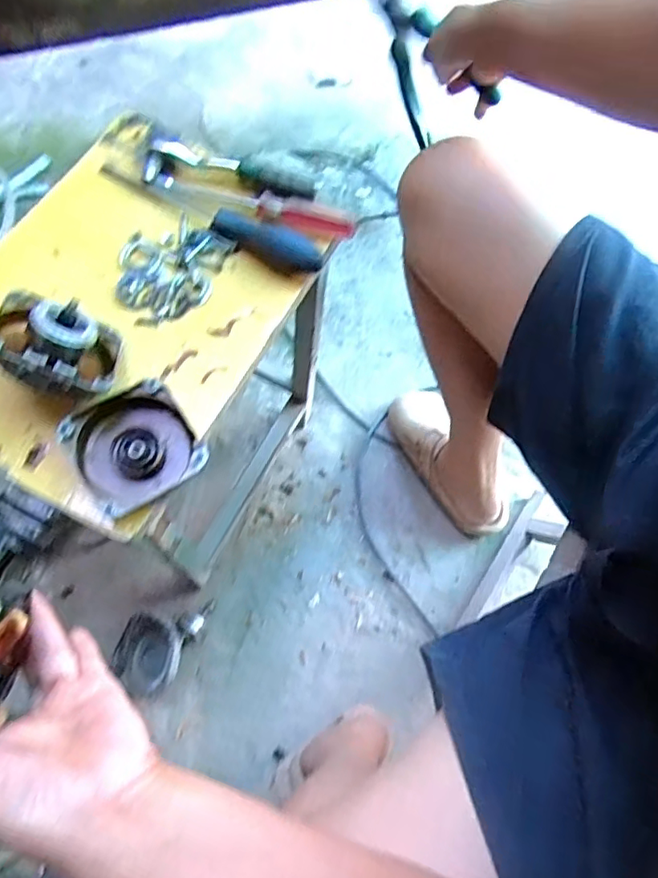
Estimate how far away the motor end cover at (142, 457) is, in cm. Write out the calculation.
Opposite edges: (82, 482), (187, 423)
Actual size across the line of sight ≈ 8.4 cm
Size in the image = √((187 − 82)² + (482 − 423)²) = 120 px
Focal length ≈ 570 px
Distance from the camera = focal length × actual size / size in the image = 570 × 8.4 / 120 = 39.9 cm
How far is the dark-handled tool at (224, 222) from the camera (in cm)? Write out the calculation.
Opposite edges: (101, 168), (322, 266)
Actual size across the line of sight ≈ 20.5 cm
Size in the image = √((322 − 101)² + (266 − 168)²) = 242 px
Distance from the camera = focal length × actual size / size in the image = 570 × 20.5 / 242 = 48.3 cm
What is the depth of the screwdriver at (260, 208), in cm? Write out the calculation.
Opposite edges: (175, 181), (353, 233)
Actual size across the line of sight ≈ 15.9 cm
Size in the image = √((353 − 175)² + (233 − 181)²) = 185 px
Distance from the camera = focal length × actual size / size in the image = 570 × 15.9 / 185 = 49.0 cm
